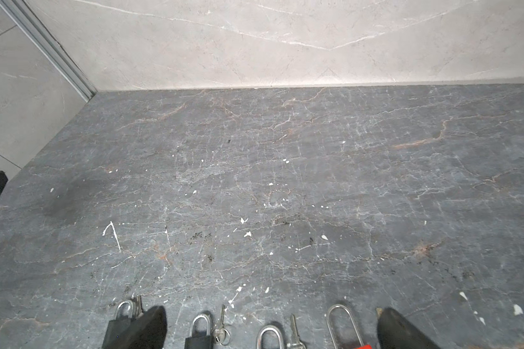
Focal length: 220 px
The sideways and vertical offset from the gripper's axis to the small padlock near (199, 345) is 8.2 centimetres to the left and 17.0 centimetres down.
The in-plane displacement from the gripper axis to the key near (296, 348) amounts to 2.8 centimetres to the right and 16.4 centimetres down.
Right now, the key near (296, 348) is 18.5 centimetres from the gripper tips.
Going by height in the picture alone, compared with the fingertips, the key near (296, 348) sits lower.
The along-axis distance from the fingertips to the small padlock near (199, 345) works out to 8.7 centimetres.
